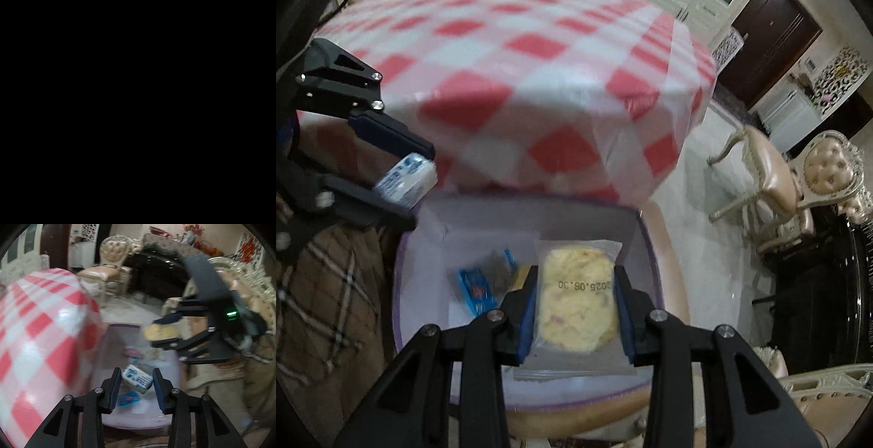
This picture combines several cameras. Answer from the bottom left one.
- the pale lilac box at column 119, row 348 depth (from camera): 0.433 metres
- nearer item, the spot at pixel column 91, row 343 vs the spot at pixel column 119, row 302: The spot at pixel column 91, row 343
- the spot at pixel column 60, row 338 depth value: 0.129 metres
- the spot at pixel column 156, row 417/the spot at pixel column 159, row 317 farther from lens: The spot at pixel column 159, row 317
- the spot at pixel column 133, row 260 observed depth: 1.349 metres
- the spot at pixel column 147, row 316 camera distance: 1.442 metres
